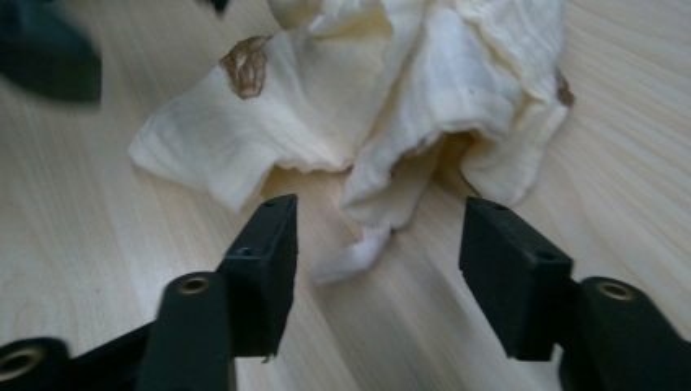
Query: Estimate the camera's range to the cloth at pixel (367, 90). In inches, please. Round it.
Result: about 4 in
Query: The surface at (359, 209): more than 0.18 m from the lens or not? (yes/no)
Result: no
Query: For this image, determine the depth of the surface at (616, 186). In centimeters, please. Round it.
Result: about 13 cm
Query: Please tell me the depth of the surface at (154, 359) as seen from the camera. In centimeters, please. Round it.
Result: about 5 cm
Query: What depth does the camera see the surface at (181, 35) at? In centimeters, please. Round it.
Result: about 20 cm
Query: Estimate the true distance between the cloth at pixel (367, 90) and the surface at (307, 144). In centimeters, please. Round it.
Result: about 3 cm
